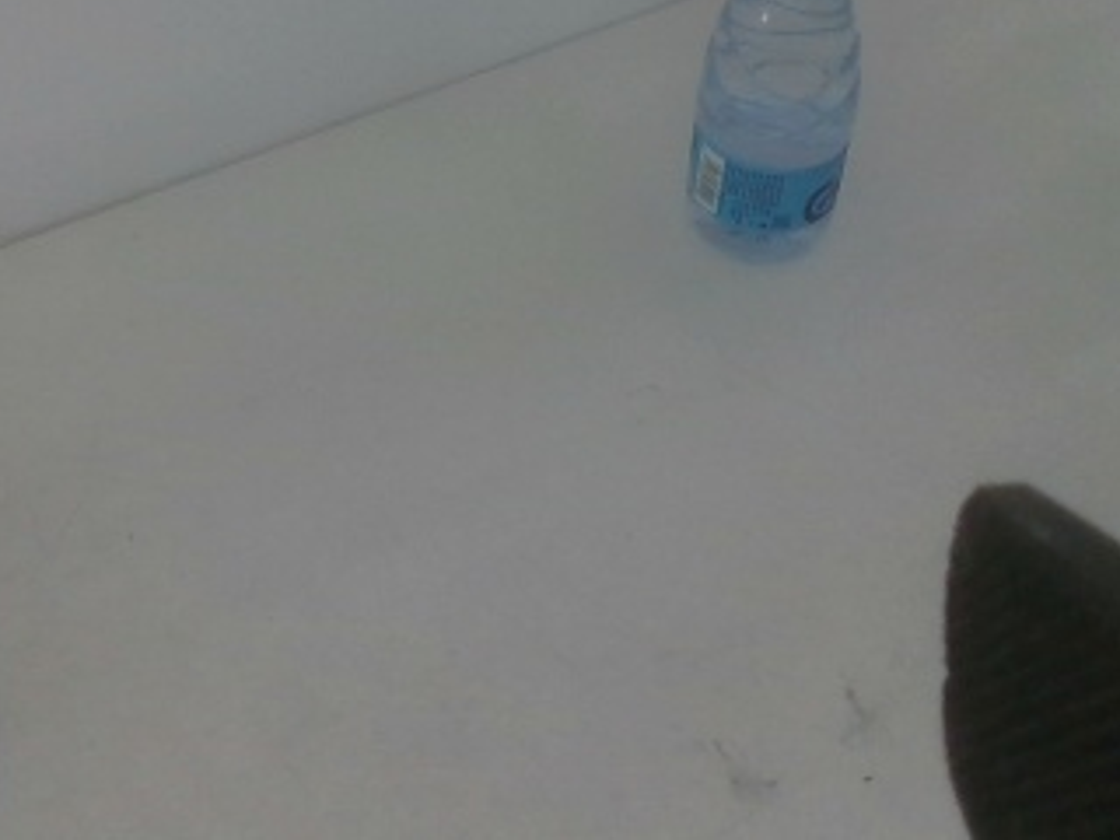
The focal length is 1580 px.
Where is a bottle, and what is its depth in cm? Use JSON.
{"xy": [775, 117], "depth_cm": 63.8}
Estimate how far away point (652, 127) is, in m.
0.764
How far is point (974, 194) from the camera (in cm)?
72.4
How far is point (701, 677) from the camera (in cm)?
55.8
